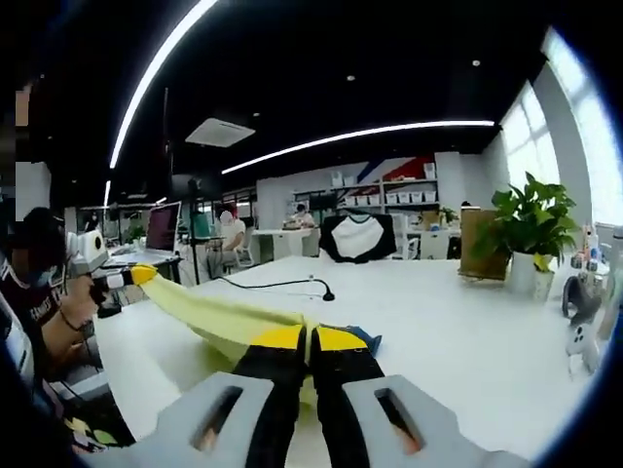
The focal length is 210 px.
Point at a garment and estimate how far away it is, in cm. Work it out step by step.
Location: (355, 241)
Opposite edges: (320, 241), (394, 237)
Apparent size = sqrt((394 - 320)**2 + (241 - 237)**2) = 74 px
Physical size ~ 45.6 cm
Distance from the camera = focal length * physical size / apparent size = 210 * 45.6 / 74 = 129.4 cm
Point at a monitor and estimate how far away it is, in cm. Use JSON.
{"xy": [163, 216], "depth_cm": 82.8}
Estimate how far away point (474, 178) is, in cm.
367.6
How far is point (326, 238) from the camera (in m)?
1.29
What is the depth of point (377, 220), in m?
1.20
